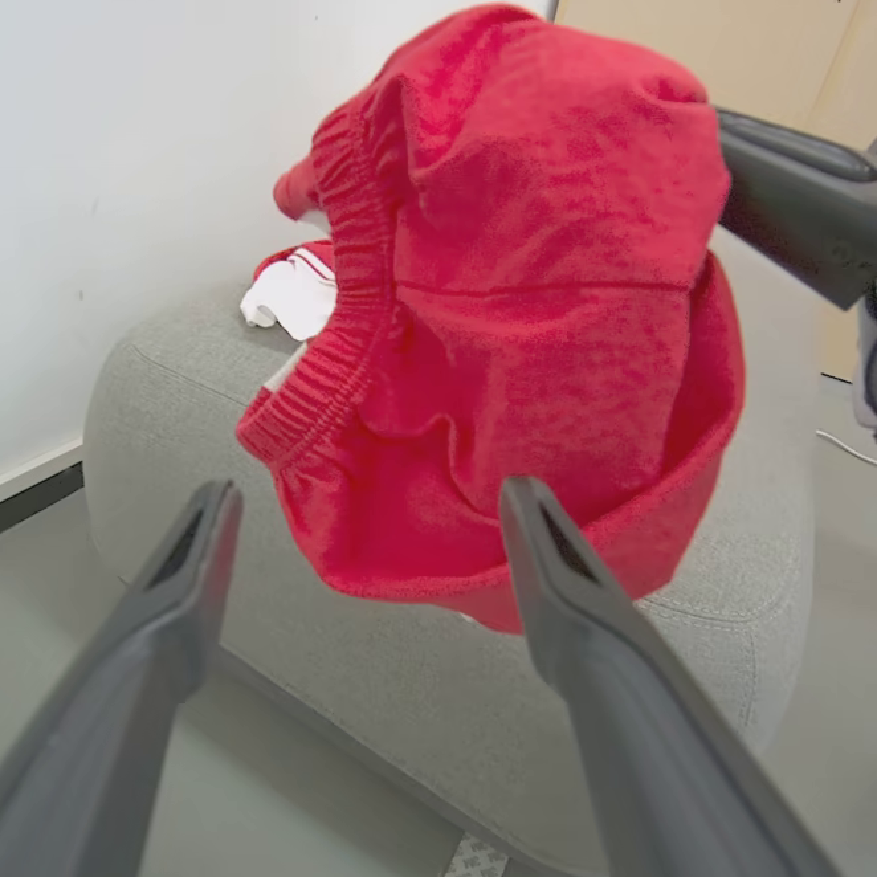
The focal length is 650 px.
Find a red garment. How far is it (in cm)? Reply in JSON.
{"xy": [529, 353], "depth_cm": 13.3}
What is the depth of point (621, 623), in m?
0.075
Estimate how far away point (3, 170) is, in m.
0.603
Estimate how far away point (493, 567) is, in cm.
15.7
